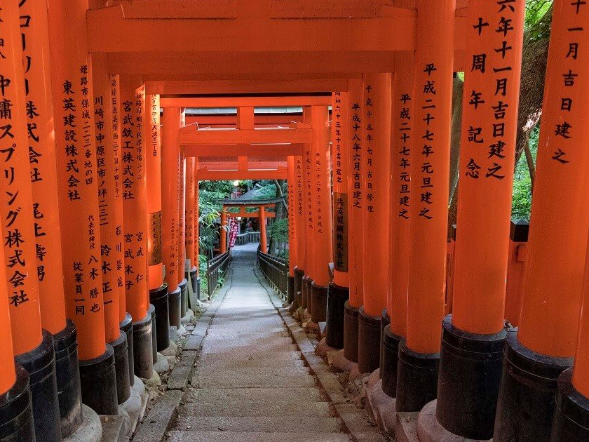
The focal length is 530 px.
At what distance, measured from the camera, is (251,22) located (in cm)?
400

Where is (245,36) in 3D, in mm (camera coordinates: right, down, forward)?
(-375, -1411, 4009)

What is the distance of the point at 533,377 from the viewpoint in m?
2.79

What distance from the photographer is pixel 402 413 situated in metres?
4.20

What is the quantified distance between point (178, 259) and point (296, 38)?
668 centimetres

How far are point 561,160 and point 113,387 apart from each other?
3.54m

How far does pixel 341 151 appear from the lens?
295 inches

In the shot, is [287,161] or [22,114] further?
[287,161]

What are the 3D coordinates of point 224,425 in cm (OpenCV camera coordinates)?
(-64, 185, 476)

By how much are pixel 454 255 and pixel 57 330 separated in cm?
267

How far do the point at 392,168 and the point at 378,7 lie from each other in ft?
5.18

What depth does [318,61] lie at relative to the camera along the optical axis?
4493 mm

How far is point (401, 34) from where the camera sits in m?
4.07

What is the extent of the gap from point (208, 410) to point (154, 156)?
373 centimetres

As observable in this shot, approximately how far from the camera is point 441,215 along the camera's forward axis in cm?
409

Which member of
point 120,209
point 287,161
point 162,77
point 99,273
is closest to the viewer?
point 99,273

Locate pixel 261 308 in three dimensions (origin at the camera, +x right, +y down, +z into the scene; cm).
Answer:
(-82, 213, 1283)

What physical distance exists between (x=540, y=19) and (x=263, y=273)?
18747 mm

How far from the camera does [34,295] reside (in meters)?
2.94

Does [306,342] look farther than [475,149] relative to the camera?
Yes

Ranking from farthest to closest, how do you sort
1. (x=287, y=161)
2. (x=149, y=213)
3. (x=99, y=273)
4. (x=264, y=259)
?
(x=264, y=259)
(x=287, y=161)
(x=149, y=213)
(x=99, y=273)

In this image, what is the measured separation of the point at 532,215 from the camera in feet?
9.26

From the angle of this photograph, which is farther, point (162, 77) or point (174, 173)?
point (174, 173)
